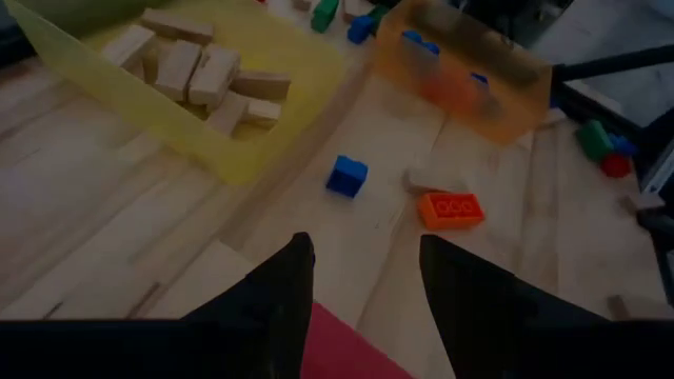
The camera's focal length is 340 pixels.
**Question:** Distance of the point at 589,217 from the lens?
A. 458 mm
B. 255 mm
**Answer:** A

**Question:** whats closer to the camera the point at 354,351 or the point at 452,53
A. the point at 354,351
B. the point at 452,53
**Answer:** A

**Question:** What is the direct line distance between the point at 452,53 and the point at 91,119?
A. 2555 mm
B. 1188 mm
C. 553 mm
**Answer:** C

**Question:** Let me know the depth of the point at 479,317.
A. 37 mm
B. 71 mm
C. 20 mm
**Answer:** B

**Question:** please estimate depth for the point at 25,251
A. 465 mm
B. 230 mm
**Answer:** B

